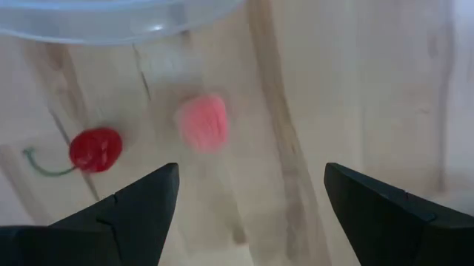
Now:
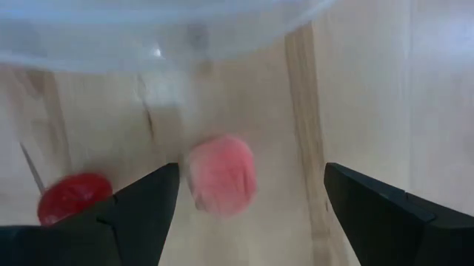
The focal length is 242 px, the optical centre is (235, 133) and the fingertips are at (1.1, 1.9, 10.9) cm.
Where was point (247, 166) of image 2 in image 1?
[220, 115]
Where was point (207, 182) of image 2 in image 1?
[190, 128]
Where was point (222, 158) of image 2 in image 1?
[202, 110]
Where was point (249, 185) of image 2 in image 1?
[222, 128]
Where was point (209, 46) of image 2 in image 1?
[187, 19]
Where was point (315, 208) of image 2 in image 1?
[284, 150]
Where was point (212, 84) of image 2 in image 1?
[193, 51]
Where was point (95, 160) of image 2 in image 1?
[107, 119]
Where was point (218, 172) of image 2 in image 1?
[198, 120]
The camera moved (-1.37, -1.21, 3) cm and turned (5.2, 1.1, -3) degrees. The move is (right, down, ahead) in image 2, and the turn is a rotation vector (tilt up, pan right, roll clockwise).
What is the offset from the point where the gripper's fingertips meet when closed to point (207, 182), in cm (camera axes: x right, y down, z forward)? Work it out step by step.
Same point in image 1: (190, 128)
Lens distortion: small
With the camera's turn undone = (190, 128) rotated by (-5.2, -1.1, 3) degrees = (185, 148)
Shift in y = 148 - 182 = -34 px
Pixels from centre = 148 - 133 = 15 px
Depth = (focal length * move down - pixels from centre * move ahead) / shift = (242 * (-1.21) - 15 * 3) / (-34) = (-292.82 - 45) / (-34) = -337.82 / (-34) = 9.9 cm
Right of the camera = (x - centre x) * depth / focal length = (207 - 235) * 9.9 / 242 = -1.1 cm
Down from the camera = (y - centre y) * depth / focal length = (182 - 133) * 9.9 / 242 = 2.0 cm
From the fingertips = (right, down, depth) - fingertips = (-1.1, 2.0, 9.9) - (1.1, 1.9, 10.9) = (-2.2, 0.1, -1.0) cm
Between the fingers? maybe
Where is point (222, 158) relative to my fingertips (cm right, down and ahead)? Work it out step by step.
Same point in image 1: (202, 110)
Lens distortion: small
With the camera's turn undone = (202, 110) rotated by (-5.2, -1.1, 3) degrees = (198, 130)
Shift in y = 130 - 158 = -28 px
Pixels from centre = 130 - 133 = -3 px
Depth = (focal length * move down - pixels from centre * move ahead) / shift = (242 * (-1.21) - (-3) * 3) / (-28) = (-292.82 - (-9)) / (-28) = -283.82 / (-28) = 10.1 cm
Right of the camera = (x - centre x) * depth / focal length = (222 - 235) * 10.1 / 242 = -0.5 cm
Down from the camera = (y - centre y) * depth / focal length = (158 - 133) * 10.1 / 242 = 1.0 cm
From the fingertips = (right, down, depth) - fingertips = (-0.5, 1.0, 10.1) - (1.1, 1.9, 10.9) = (-1.6, -0.9, -0.8) cm
Between the fingers? maybe
